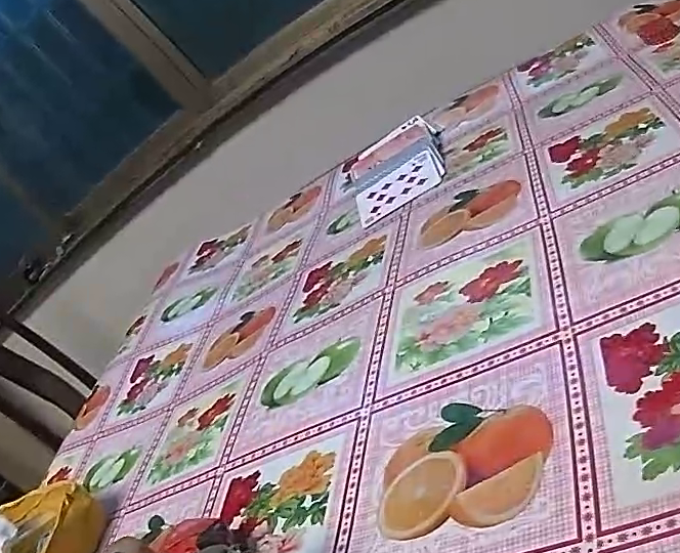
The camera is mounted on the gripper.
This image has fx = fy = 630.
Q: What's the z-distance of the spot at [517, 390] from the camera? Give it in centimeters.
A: 29.4 cm
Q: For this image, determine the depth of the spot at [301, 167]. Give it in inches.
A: 60.8 in
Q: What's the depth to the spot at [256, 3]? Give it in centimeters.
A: 148.2 cm
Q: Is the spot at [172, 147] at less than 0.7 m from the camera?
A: No
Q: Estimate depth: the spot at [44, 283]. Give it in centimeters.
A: 189.5 cm
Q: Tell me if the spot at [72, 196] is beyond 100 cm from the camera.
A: Yes
